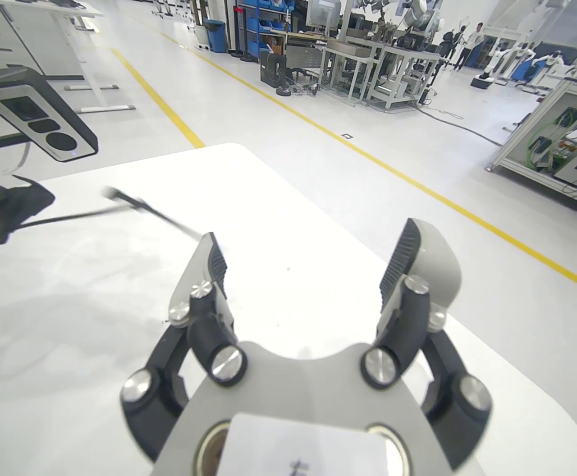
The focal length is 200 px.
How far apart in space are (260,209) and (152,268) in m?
0.25

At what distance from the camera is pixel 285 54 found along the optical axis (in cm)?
332.8

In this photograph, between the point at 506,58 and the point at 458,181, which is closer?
the point at 458,181

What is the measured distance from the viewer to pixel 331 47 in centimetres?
336.9

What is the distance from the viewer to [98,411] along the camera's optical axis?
232 millimetres

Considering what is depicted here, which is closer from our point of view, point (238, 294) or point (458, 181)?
point (238, 294)

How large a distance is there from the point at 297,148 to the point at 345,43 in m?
2.49

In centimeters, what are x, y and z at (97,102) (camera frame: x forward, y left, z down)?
(217.5, 226.2, -130.0)

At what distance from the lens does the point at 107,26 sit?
4.56 m

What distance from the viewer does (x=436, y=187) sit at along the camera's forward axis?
200.8cm

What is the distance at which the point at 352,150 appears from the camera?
2307 millimetres

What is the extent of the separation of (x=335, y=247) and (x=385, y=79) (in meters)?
4.04

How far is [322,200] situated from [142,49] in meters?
4.96

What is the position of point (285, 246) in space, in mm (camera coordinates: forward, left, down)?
(442, 45, 53)

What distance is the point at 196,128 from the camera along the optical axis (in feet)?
7.02

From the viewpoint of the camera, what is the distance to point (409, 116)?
11.222 feet

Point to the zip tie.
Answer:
(148,208)
